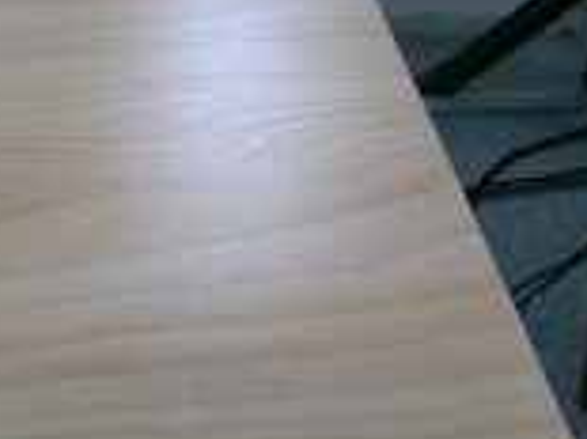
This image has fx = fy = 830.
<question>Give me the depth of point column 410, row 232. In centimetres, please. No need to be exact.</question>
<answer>Roughly 19 centimetres from the viewpoint.</answer>
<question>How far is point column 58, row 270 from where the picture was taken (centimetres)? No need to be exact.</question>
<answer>About 17 centimetres.</answer>
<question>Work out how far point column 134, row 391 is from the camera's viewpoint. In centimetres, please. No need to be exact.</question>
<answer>I'd say 15 centimetres.</answer>
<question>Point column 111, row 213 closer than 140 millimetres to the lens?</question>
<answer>No.</answer>
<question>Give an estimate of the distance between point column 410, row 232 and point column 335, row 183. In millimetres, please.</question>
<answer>Estimated: 23 millimetres.</answer>
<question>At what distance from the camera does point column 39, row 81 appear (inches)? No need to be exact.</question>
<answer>Point column 39, row 81 sits about 9 inches away.</answer>
